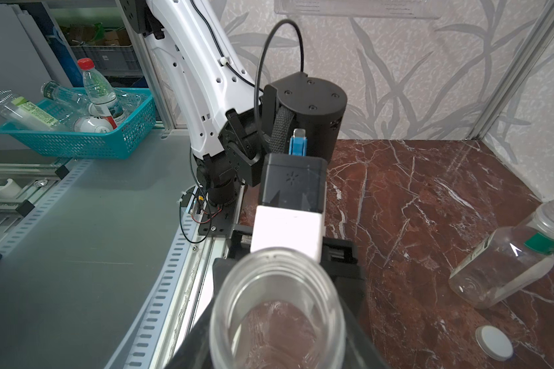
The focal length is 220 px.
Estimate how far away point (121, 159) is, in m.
0.664
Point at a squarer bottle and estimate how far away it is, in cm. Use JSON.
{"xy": [512, 258], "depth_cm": 29.8}
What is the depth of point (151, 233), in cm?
48.9
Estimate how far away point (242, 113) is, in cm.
27.2
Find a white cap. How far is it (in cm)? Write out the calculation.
Position in the image: (492, 339)
Opposite edges: (484, 352), (503, 333)
Size in the image = sqrt((503 - 484)^2 + (352 - 333)^2) = 27 px
Actual size: about 4.2 cm
Distance = focal length * actual size / size in the image = 220 * 4.2 / 27 = 34.2 cm
